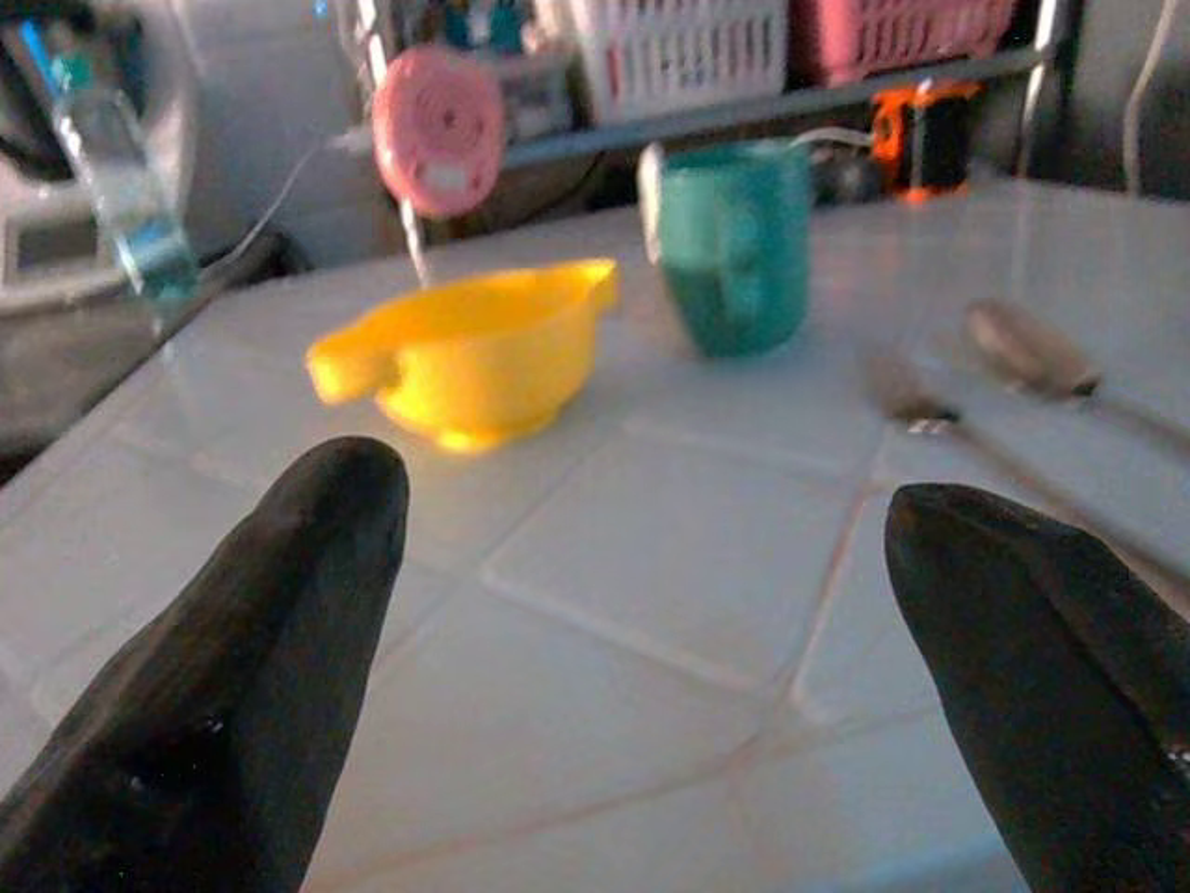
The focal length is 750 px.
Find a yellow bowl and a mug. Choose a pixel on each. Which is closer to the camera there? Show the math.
Yellow bowl: pixel (473, 363), depth ≈ 28.6 cm
Mug: pixel (726, 209), depth ≈ 32.1 cm
Compare the depths: 28.6 < 32.1
Answer: yellow bowl
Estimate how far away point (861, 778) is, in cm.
16.1
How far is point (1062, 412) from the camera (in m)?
0.280
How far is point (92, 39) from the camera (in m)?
0.807
